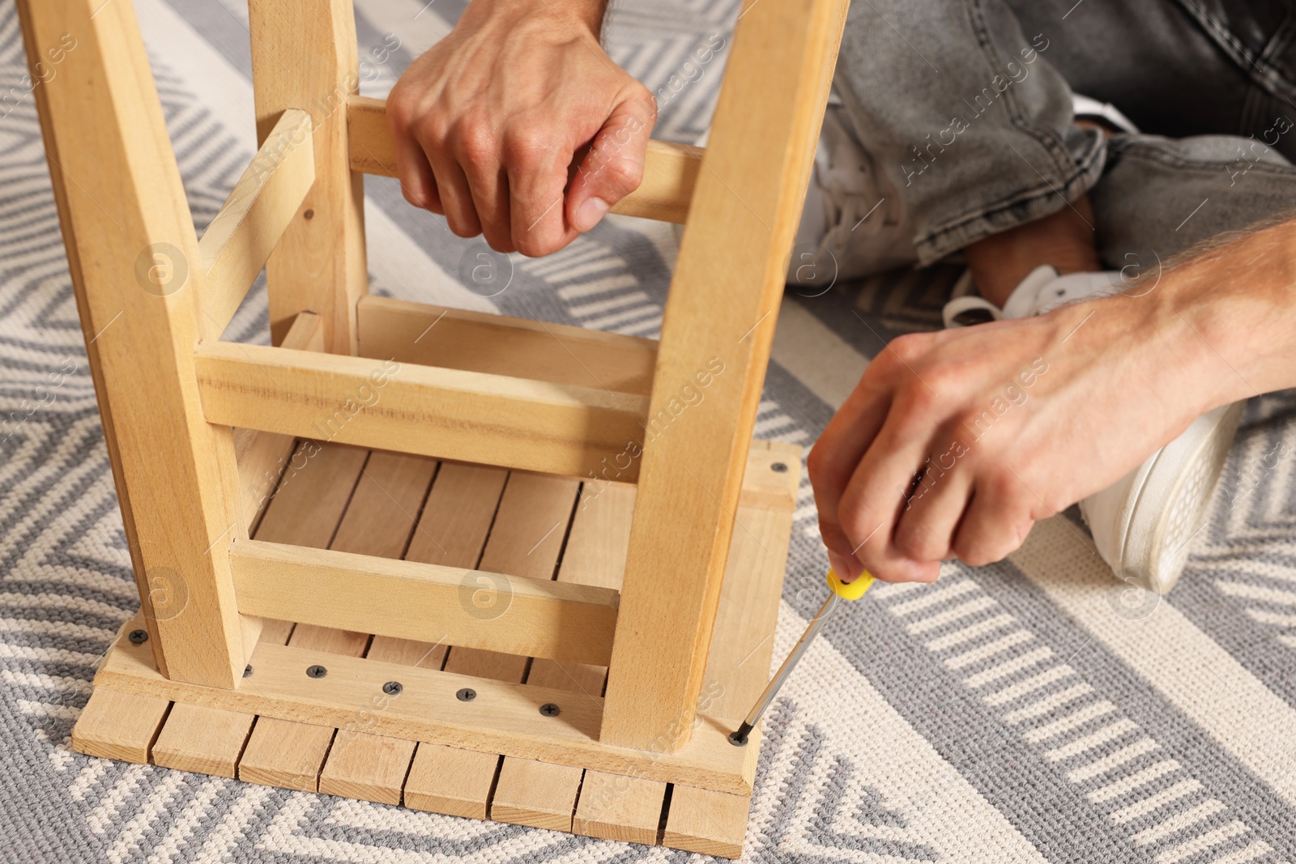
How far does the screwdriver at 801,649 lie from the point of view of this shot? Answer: 766 millimeters
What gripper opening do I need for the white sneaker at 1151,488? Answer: 102 millimeters
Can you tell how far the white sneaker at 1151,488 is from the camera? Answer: 877 millimeters
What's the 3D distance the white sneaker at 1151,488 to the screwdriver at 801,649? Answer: 234 millimeters
